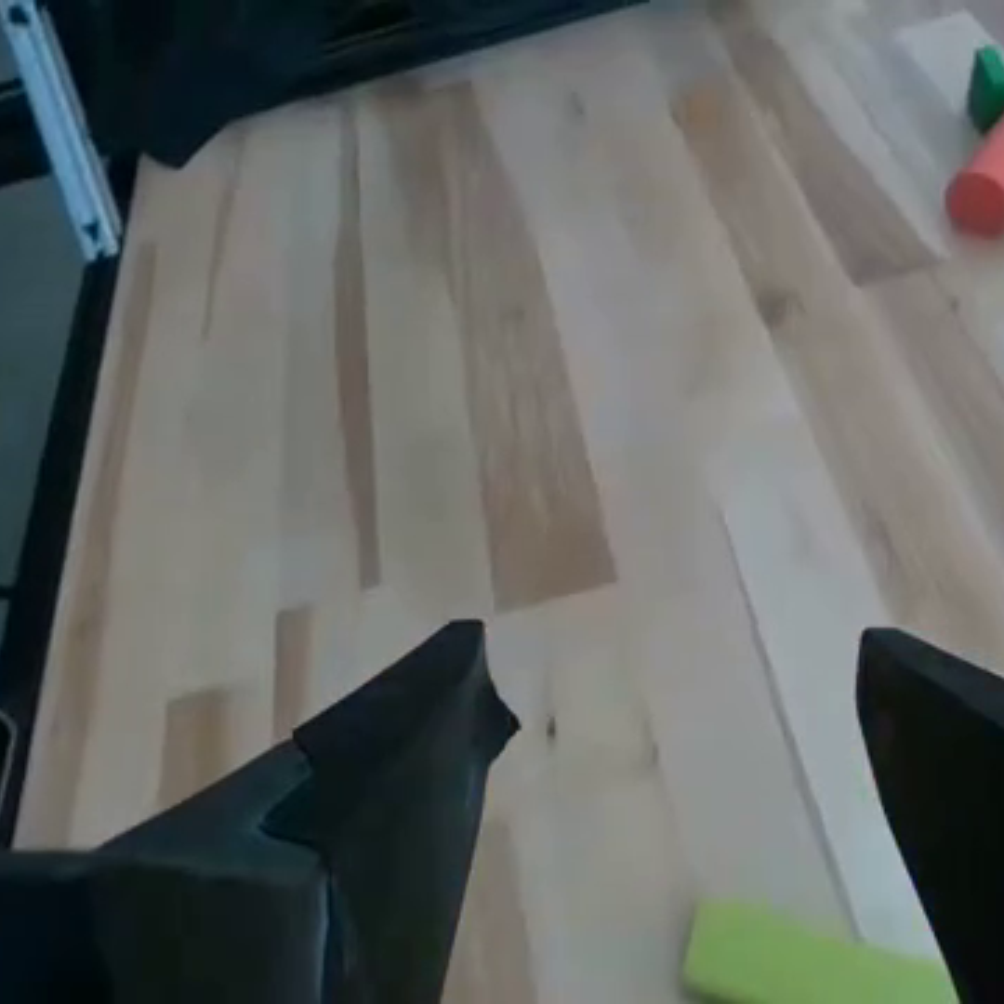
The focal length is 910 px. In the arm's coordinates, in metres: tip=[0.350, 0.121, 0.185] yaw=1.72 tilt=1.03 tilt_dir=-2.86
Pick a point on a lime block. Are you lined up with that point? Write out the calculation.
Lime block: pixel (785, 957)
Going straight down, the gripper lands at: (773, 956)
Error right in the image ~ 0.003 m
Error up in the image ~ 0.000 m
Image right, in the arm's axes = (cos(yaw), sin(yaw)) = (cos(1.72), sin(1.72)) = (-0.149, 0.989)
Image up, in the arm's axes = (-sin(yaw), cos(yaw)) = (-0.989, -0.149)
Move = error right * image right + error up * image up = 0.003 * (-0.149, 0.989) + 0.000 * (-0.989, -0.149) = (0.000, 0.003) m
Target = tip + move = (0.350, 0.121) + (0.000, 0.003) = (0.350, 0.124) m
Distance to move = sqrt(0.000**2 + 0.003**2) = 0.003 m
Lined up (within 0.02 m)? 0.003 < 0.02, so yes
